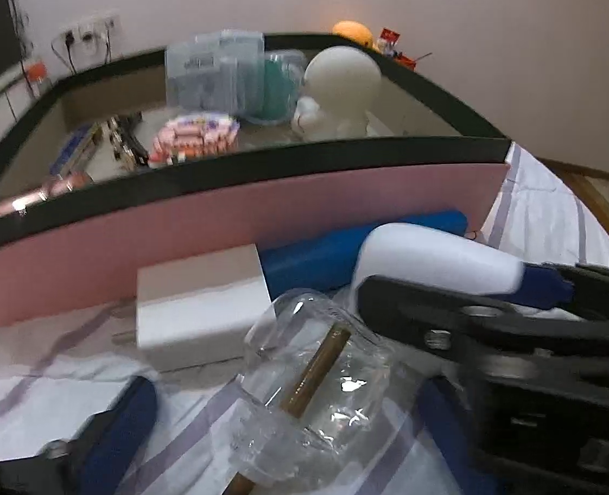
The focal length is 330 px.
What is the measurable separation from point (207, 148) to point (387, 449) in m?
0.170

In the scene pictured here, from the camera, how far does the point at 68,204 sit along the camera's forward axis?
3.74 inches

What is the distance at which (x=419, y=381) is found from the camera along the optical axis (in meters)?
0.114

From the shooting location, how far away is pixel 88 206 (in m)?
0.099

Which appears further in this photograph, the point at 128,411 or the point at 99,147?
the point at 99,147

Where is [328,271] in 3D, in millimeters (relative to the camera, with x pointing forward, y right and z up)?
(134, 10, -10)

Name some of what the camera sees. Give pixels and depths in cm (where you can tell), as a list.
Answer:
- clear glass jar [310,399]
- white box [202,307]: 11.1 cm

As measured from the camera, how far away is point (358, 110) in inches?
7.35

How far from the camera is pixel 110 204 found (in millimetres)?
101

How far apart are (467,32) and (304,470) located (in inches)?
66.79

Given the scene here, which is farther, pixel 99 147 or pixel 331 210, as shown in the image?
pixel 99 147

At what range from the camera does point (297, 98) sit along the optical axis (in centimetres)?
21.6

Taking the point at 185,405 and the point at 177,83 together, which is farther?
the point at 177,83

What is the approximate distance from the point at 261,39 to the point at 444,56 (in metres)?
1.457

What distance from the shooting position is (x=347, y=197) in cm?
13.2

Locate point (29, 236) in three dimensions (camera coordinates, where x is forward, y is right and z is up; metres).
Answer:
(0.095, -0.103, 0.007)

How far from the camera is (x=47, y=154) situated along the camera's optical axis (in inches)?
7.98

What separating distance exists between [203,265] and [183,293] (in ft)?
0.047
